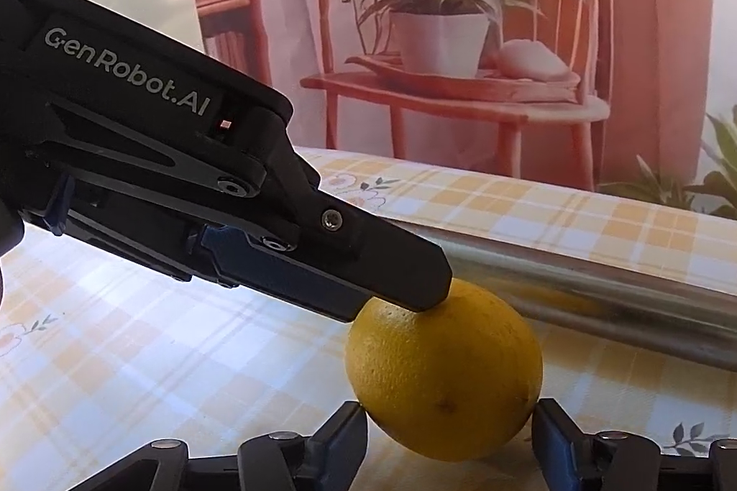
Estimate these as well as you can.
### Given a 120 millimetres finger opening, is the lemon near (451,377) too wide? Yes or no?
No

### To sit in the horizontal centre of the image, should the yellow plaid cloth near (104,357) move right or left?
Right

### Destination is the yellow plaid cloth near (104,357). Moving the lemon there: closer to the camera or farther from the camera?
Farther

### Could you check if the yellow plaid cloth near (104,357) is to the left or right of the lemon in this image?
Left

